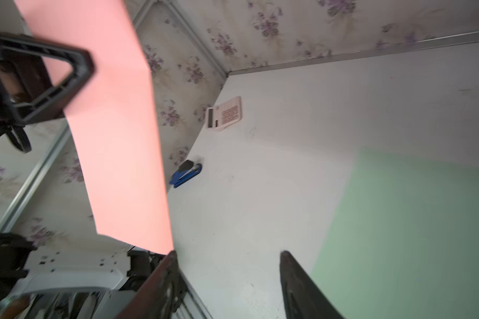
| left or right from the gripper to the pink paper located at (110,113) | left |
| distance camera to the pink paper | 158 mm |
| gripper-frame vertical shift to the pink paper | up 50 mm |
